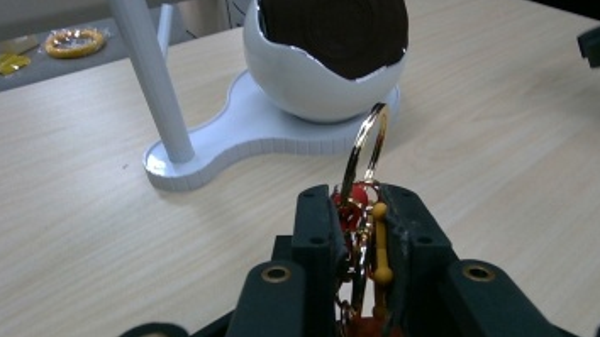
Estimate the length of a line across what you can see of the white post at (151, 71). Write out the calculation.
Real span ≈ 1.8 cm
Endpoints: (138, 76), (165, 66)
Span in pixels = √((165 - 138)² + (76 - 66)²) = 29 px
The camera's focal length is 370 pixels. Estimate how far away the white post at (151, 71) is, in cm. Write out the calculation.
Depth = focal length · real span / span in pixels = 370 · 1.8 / 29 = 23.0 cm
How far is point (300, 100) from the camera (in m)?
0.28
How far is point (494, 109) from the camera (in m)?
0.37
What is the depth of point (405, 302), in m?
0.08
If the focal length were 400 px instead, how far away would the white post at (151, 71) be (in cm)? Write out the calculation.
Depth = focal length · real span / span in pixels = 400 · 1.8 / 29 = 24.8 cm
